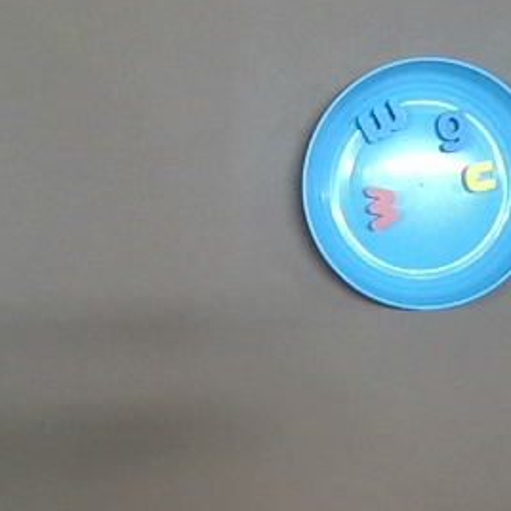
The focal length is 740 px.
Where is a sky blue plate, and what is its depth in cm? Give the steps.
Location: (426, 178)
Opposite edges: (427, 58), (427, 307)
Span in the image = 307 - 58 = 249 px
Actual span: about 19.6 cm
Depth = focal length * actual span / span in the image = 740 * 19.6 / 249 = 58.2 cm
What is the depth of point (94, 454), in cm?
62.5
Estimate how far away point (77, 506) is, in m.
0.63
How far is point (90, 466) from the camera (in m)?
0.63
